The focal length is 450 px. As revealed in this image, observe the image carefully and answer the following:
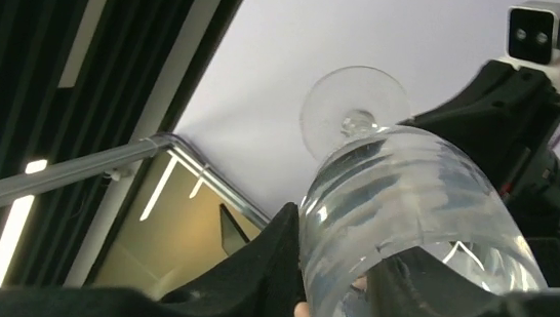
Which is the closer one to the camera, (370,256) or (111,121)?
(370,256)

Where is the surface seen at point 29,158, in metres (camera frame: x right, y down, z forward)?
(-1.339, -0.001, 2.570)

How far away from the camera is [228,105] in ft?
3.359

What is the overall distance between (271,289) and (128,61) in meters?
2.743

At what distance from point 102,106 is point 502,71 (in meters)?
2.708

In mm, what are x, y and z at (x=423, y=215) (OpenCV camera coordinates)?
(35, 14, 106)

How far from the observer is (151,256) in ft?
11.923

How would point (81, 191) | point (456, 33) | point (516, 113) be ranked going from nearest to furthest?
point (516, 113) → point (456, 33) → point (81, 191)

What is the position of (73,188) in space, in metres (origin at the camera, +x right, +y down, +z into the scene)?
(-1.338, 0.194, 3.090)

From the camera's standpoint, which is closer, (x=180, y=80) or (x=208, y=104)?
(x=208, y=104)

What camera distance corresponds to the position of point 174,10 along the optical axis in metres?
2.635

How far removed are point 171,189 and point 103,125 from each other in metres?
0.745

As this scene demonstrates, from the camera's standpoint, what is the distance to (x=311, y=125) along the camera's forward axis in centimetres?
27.9

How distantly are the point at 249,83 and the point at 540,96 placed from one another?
2.423 ft

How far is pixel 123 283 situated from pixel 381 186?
405.5 centimetres

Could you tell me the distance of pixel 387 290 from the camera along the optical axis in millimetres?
84

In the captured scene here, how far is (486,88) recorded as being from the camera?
316 mm

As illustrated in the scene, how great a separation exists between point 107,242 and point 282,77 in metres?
3.118

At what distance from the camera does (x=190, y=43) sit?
2840mm

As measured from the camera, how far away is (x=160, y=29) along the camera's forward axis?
2.650 meters

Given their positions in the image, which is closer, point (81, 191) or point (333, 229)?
point (333, 229)

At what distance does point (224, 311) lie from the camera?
62 mm

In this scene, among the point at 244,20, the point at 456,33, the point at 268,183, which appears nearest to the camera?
the point at 456,33
